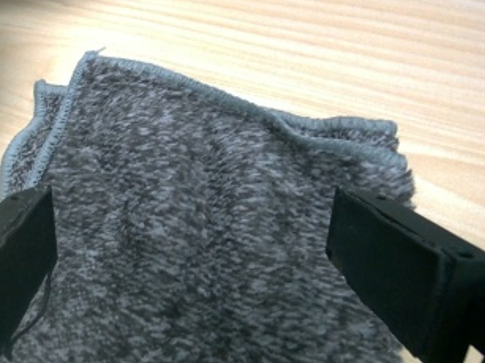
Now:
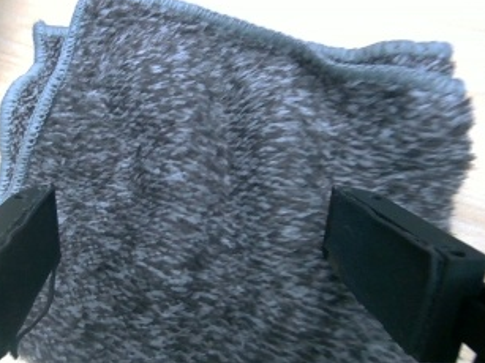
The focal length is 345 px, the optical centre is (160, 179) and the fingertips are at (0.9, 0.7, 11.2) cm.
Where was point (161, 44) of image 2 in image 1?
[149, 108]
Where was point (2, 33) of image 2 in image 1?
[6, 87]
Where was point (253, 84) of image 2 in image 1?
[229, 147]
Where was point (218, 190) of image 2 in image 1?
[196, 243]
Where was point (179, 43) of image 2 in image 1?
[165, 107]
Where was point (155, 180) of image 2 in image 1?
[139, 233]
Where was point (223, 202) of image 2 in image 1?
[200, 254]
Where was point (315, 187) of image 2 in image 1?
[281, 243]
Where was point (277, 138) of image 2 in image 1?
[248, 198]
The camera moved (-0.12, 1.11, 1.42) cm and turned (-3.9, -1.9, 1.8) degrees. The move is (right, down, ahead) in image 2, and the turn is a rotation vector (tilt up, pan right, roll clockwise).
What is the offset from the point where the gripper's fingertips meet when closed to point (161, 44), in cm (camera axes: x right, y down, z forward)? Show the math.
Same point in image 1: (149, 108)
Lens distortion: small
With the camera's turn undone = (149, 108) rotated by (3.9, 1.9, -1.8) degrees = (158, 83)
Parallax in y = 83 - 44 = 39 px
Pixels from centre = 83 - 179 = -96 px
Depth = (focal length * move down - pixels from centre * move ahead) / parallax = (345 * 1.11 - (-96) * 1.42) / 39 = (382.95 - (-136.32)) / 39 = 519.27 / 39 = 13.3 cm
Right of the camera = (x - centre x) * depth / focal length = (161 - 160) * 13.3 / 345 = 0.0 cm
Down from the camera = (y - centre y) * depth / focal length = (44 - 179) * 13.3 / 345 = -5.2 cm
Offset = (right, down, depth) - fingertips = (0.0, -5.2, 13.3) - (0.9, 0.7, 11.2) = (-0.9, -5.9, 2.1) cm
Between the fingers? no
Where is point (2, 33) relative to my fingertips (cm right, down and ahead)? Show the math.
Same point in image 1: (6, 87)
Lens distortion: small
With the camera's turn undone = (6, 87) rotated by (3.9, 1.9, -1.8) degrees = (13, 68)
Parallax in y = 68 - 33 = 35 px
Pixels from centre = 68 - 179 = -111 px
Depth = (focal length * move down - pixels from centre * move ahead) / parallax = (345 * 1.11 - (-111) * 1.42) / 35 = (382.95 - (-157.62)) / 35 = 540.57 / 35 = 15.4 cm
Right of the camera = (x - centre x) * depth / focal length = (2 - 160) * 15.4 / 345 = -7.1 cm
Down from the camera = (y - centre y) * depth / focal length = (33 - 179) * 15.4 / 345 = -6.5 cm
Offset = (right, down, depth) - fingertips = (-7.1, -6.5, 15.4) - (0.9, 0.7, 11.2) = (-8.0, -7.2, 4.2) cm
Between the fingers? no
